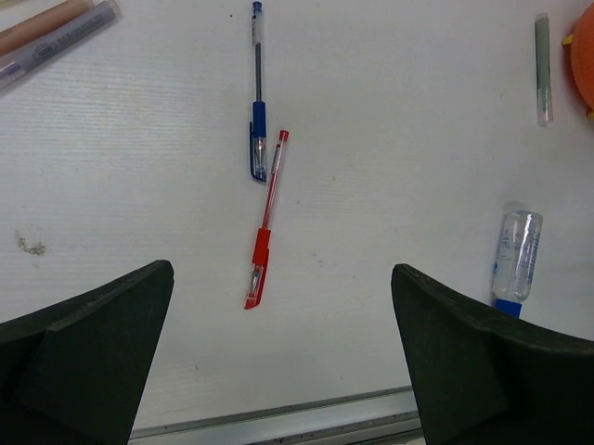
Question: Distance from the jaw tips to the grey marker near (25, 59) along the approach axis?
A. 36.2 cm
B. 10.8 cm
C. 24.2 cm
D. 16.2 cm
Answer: D. 16.2 cm

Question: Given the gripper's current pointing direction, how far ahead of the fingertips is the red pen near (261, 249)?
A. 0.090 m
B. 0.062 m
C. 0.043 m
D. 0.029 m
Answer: A. 0.090 m

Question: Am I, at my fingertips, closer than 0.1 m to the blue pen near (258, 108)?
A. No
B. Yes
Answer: A. No

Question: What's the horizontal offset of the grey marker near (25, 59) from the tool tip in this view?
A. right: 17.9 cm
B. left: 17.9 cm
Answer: B. left: 17.9 cm

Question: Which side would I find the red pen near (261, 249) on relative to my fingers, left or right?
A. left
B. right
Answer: A. left

